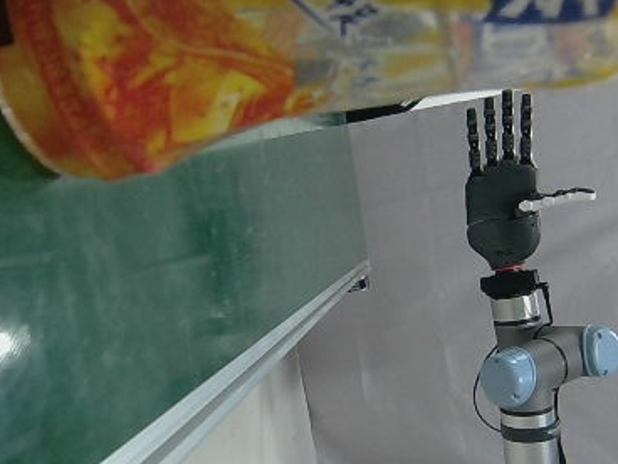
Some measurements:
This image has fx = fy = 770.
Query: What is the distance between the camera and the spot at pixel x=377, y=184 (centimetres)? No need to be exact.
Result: It's 161 cm away.
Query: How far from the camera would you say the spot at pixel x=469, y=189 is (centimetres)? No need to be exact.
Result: I'd estimate 123 cm.
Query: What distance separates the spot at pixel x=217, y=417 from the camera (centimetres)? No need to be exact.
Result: The spot at pixel x=217, y=417 sits about 31 cm away.
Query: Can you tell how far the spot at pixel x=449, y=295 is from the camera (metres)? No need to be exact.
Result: 1.59 m.
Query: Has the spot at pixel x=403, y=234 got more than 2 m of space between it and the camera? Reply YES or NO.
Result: NO
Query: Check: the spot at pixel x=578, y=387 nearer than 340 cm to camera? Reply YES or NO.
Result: YES
